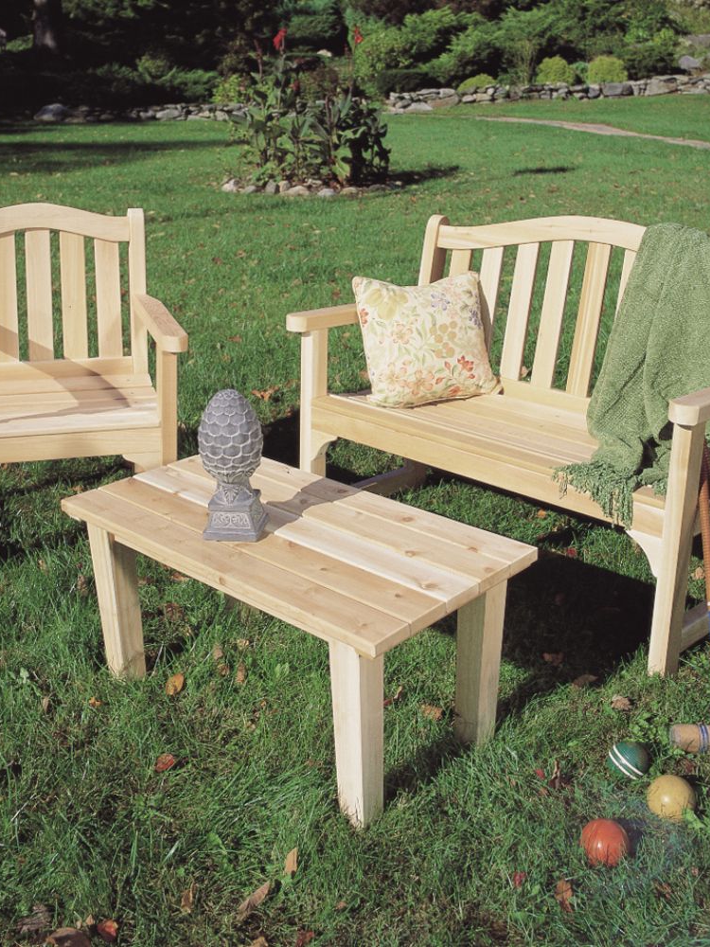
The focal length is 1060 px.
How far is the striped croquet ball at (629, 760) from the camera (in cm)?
257.6
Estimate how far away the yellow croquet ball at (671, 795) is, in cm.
242.8
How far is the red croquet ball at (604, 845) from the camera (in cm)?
229.1
